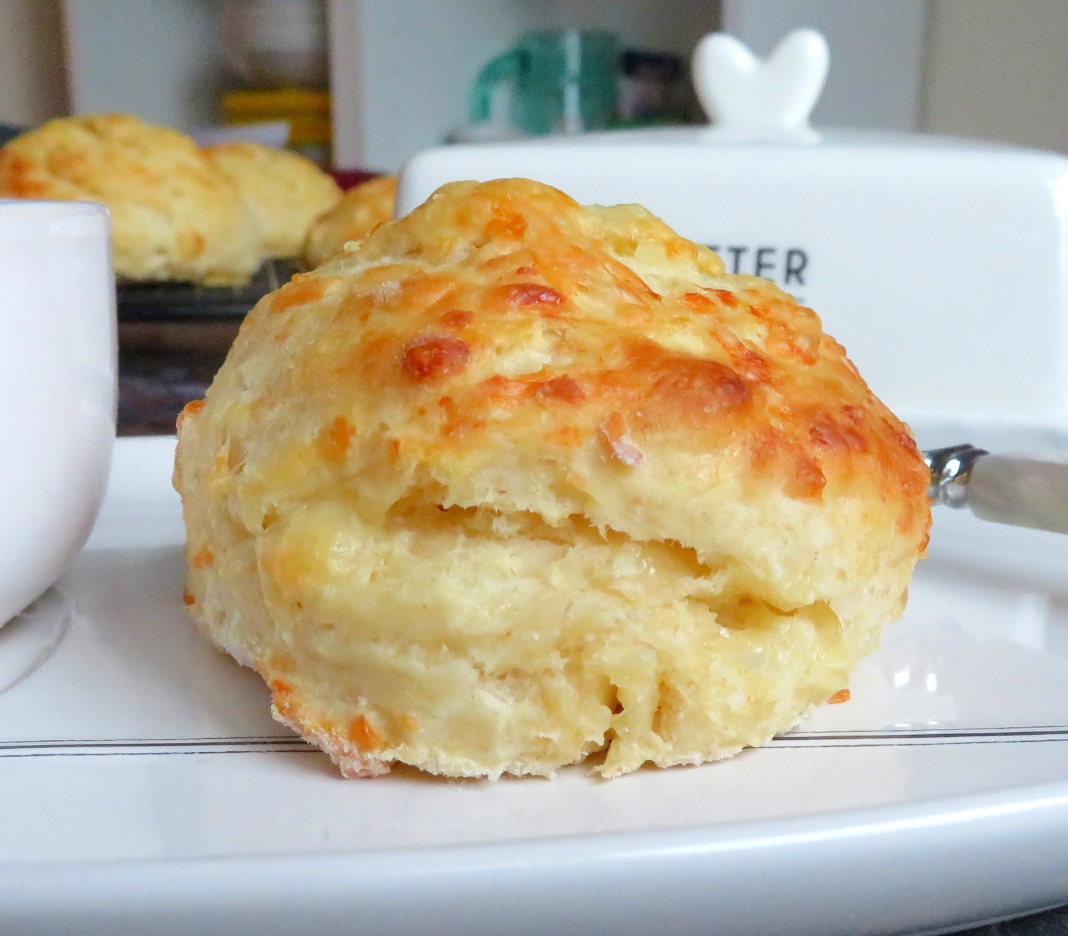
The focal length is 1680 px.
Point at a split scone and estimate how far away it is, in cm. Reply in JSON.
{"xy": [543, 495], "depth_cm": 17.6}
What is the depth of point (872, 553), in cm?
18.3
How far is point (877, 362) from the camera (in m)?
0.260
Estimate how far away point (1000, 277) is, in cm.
25.8
